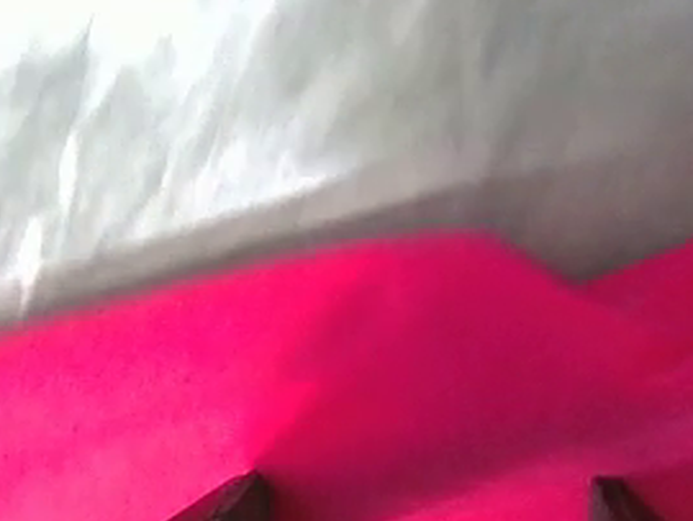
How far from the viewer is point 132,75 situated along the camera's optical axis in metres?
0.133

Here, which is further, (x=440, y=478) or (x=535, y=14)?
(x=440, y=478)

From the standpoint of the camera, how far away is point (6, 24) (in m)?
0.135

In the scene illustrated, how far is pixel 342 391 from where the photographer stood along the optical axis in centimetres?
14.0

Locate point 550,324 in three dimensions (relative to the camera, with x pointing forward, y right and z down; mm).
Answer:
(127, 26, 8)

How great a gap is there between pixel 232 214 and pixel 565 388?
0.164 ft

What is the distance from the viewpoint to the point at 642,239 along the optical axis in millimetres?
122

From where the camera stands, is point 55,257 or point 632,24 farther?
point 55,257

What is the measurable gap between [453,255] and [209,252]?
3.5 centimetres

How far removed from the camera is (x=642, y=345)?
123mm

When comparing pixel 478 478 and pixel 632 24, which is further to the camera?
pixel 478 478

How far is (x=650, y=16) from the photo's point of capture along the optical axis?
110 mm

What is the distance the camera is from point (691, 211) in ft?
0.389

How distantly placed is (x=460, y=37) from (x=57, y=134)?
5.7 cm

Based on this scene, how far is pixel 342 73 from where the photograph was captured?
12.4 cm

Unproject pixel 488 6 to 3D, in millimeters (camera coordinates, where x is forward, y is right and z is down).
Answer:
(115, 16, -28)

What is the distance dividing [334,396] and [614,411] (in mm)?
39

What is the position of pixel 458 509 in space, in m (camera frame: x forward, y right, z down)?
(0.140, 0.016, 0.035)

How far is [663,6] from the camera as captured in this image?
4.29 inches

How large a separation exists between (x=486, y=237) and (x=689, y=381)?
0.031 metres

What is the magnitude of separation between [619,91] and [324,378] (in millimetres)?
56
